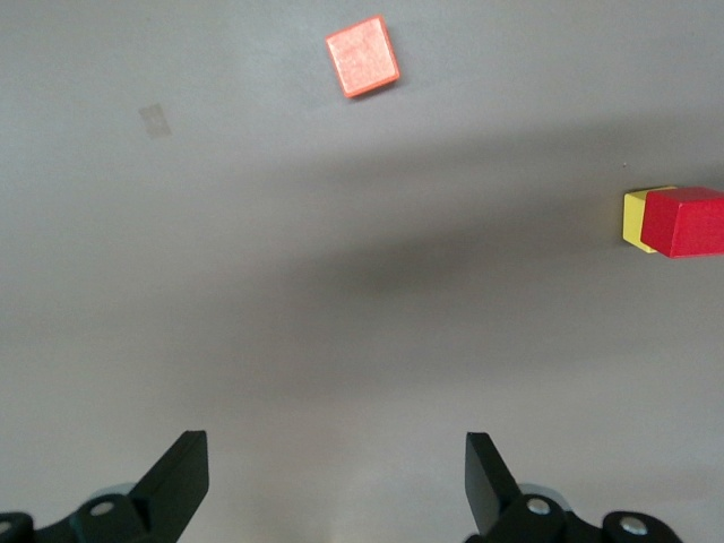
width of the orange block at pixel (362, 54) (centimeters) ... 5
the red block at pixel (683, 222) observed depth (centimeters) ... 36
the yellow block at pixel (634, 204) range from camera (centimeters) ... 44
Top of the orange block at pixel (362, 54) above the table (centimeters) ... 5
